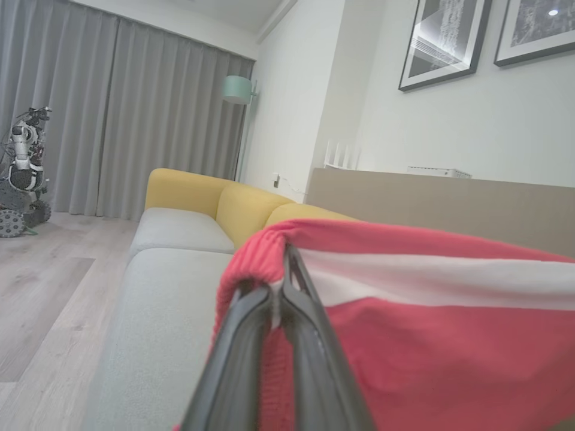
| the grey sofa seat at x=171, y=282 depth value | 96 cm. |
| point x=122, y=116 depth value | 300 cm. |
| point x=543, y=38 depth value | 101 cm. |
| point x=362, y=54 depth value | 183 cm. |
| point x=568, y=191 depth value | 68 cm. |
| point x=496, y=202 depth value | 83 cm. |
